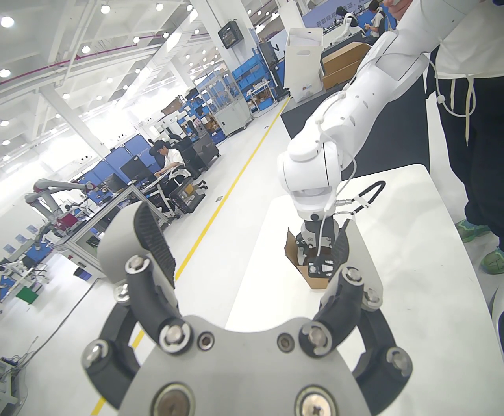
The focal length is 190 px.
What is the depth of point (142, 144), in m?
5.651
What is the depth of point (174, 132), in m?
4.521
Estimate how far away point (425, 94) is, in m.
0.870
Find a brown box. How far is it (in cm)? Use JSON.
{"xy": [354, 51], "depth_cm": 91.4}
